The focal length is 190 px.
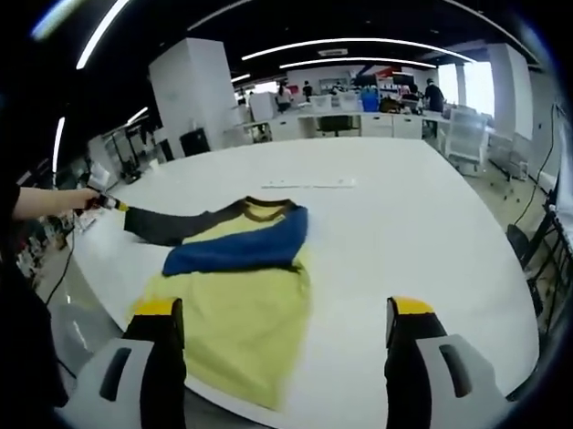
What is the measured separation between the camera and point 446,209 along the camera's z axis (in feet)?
1.226

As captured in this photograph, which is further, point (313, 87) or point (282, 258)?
point (313, 87)

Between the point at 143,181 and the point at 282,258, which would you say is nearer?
the point at 282,258

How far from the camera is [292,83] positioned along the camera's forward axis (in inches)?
212.12

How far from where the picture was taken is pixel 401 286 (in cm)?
25.7

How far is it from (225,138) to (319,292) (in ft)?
10.639

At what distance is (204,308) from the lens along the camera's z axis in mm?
285

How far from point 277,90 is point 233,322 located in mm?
5199

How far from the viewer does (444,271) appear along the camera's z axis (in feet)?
0.813

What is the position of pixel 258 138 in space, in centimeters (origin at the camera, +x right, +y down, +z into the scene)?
(-56.1, -153.6, 368.6)

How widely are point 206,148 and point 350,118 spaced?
239.6 cm

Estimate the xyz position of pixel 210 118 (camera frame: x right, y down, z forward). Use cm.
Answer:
(-119.7, -151.5, 261.7)

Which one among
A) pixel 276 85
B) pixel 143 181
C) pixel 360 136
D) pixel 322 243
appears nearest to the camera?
pixel 322 243

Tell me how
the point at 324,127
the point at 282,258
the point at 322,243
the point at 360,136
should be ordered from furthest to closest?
the point at 324,127 → the point at 360,136 → the point at 322,243 → the point at 282,258

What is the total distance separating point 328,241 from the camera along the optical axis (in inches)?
14.98

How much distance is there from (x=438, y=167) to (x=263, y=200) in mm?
673

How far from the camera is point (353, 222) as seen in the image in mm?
411

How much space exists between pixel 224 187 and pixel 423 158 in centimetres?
83.6

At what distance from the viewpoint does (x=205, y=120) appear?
100.53 inches

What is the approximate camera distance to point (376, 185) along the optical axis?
0.527m

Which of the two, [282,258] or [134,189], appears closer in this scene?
[282,258]

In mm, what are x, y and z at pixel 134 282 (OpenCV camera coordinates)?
(-383, 172, 354)

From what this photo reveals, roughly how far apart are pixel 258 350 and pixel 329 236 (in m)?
0.260
